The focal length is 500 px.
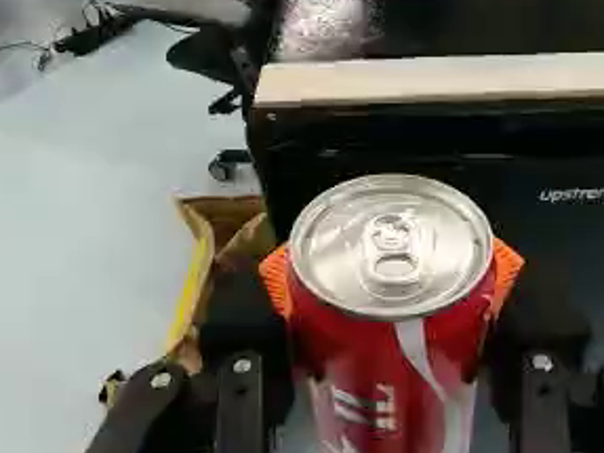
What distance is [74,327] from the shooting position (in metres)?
1.215

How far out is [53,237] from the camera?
140.5 cm

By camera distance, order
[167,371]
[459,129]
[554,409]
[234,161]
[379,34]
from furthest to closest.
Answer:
[234,161]
[379,34]
[459,129]
[167,371]
[554,409]

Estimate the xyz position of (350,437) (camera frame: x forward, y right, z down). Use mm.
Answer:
(164, 16, 64)

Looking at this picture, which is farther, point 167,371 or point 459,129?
point 459,129

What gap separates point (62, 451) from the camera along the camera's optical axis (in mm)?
1040

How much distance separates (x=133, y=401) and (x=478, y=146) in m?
0.273

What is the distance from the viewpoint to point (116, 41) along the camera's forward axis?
2128mm

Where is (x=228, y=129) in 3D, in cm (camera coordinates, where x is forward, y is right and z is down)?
(163.1, -22.7, -31.0)

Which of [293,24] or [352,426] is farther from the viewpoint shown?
[293,24]

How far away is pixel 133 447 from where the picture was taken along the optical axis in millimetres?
120

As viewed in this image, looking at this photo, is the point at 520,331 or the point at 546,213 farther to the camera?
the point at 546,213

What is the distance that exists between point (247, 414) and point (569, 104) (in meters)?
0.303

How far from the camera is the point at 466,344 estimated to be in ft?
0.447

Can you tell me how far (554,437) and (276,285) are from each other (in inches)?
3.28

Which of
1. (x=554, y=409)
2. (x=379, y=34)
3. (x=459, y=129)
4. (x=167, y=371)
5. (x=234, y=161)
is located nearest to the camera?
(x=554, y=409)

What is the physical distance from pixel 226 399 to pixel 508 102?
0.933 ft

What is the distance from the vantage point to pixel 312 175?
0.365m

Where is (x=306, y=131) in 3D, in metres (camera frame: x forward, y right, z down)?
(0.349, 0.003, -0.066)

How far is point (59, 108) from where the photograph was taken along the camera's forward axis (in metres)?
1.814

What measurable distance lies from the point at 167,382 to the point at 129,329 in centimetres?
112.0

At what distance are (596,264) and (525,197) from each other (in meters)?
0.114

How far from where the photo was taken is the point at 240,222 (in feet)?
3.152
